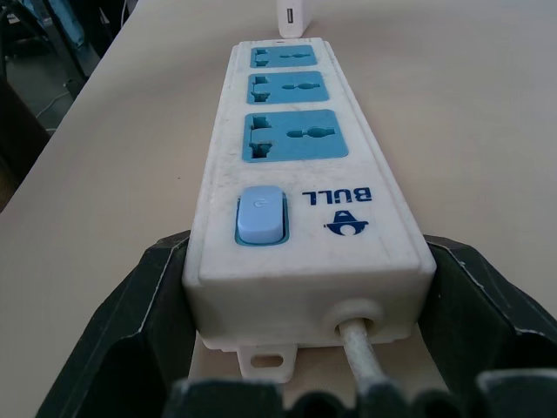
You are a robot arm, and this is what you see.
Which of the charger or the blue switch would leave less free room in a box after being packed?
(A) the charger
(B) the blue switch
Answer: A
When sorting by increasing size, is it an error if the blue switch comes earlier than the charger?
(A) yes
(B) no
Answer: B
